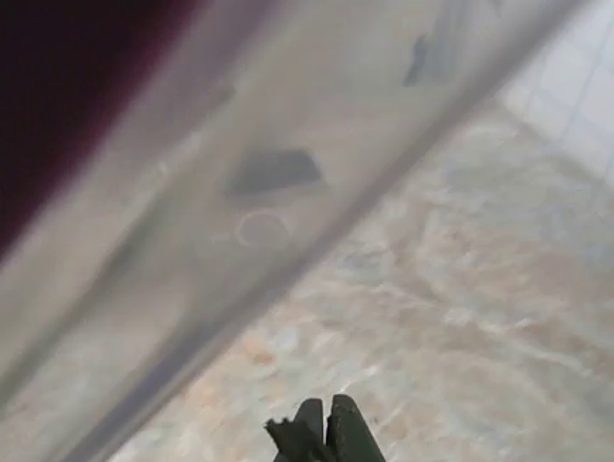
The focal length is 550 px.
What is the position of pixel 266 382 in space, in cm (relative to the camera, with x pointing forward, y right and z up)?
(39.2, -2.9, -10.6)

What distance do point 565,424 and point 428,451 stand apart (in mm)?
100

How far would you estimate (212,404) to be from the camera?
1.237 feet

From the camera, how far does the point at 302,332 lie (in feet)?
1.40

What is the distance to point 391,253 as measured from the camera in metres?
0.50

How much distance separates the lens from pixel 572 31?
2.034 feet

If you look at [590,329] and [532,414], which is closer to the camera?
[532,414]

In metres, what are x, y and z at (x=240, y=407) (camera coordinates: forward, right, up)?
(0.376, -0.045, -0.119)

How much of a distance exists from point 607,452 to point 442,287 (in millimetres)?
169

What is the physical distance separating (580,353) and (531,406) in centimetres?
7.1

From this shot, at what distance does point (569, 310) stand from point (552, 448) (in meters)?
0.13

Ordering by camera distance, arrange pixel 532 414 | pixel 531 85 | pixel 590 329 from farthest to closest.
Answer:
pixel 531 85 > pixel 590 329 > pixel 532 414

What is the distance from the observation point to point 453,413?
1.239 feet

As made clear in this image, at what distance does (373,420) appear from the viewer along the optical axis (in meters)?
0.37

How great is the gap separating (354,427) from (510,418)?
34.1cm

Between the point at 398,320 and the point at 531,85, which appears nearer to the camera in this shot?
the point at 398,320

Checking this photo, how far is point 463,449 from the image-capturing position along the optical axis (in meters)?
0.36

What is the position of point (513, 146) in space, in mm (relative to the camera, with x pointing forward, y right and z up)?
(656, 247, 102)

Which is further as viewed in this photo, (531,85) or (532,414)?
(531,85)

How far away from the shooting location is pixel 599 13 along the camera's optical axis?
581 mm

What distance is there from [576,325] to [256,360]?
0.26 m

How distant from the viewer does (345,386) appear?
1.283ft

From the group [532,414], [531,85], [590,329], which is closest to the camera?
[532,414]
